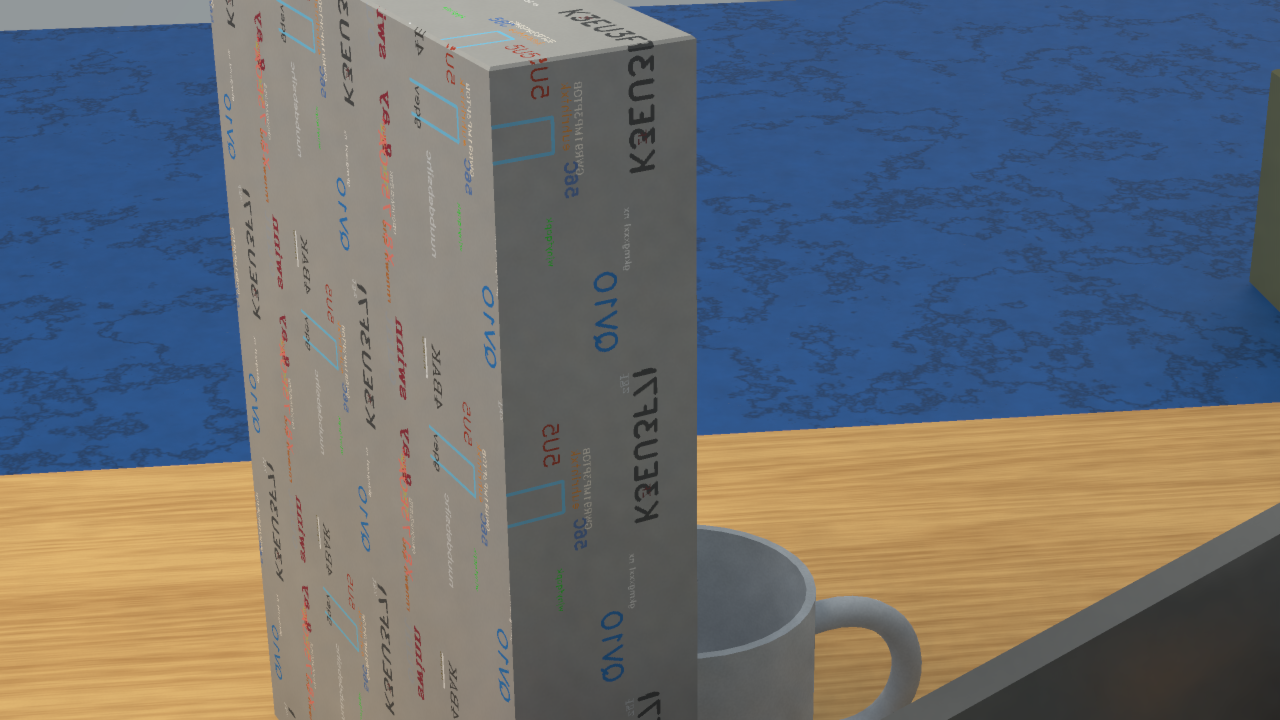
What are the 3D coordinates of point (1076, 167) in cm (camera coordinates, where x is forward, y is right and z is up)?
(381.6, 76.3, 33.6)

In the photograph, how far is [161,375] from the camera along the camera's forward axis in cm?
303.0

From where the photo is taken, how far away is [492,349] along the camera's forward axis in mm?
524

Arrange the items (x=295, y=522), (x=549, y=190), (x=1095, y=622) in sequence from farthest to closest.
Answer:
(x=295, y=522), (x=1095, y=622), (x=549, y=190)

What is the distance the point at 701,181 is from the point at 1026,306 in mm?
752

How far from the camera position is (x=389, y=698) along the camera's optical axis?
649 mm

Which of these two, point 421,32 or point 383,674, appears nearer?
point 421,32

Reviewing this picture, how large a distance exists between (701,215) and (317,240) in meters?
3.001

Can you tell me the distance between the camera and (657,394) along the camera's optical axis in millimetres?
547

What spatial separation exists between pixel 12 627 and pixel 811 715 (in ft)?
1.054

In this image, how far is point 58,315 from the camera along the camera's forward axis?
323.8 centimetres

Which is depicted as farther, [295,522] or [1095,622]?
[295,522]

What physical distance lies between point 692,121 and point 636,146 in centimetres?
1.6

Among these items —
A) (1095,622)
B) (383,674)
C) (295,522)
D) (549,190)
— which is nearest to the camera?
(549,190)

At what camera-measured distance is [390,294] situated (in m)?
0.579

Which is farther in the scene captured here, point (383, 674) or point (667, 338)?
point (383, 674)

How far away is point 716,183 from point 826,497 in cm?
286.4

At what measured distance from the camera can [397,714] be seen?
646 millimetres

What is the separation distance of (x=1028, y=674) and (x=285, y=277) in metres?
0.251

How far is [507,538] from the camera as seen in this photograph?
540 millimetres

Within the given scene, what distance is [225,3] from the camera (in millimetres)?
653

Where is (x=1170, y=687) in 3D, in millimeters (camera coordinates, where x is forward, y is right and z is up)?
(608, 148, -91)

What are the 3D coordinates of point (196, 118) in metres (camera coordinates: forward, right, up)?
(4.147, -0.842, 0.459)
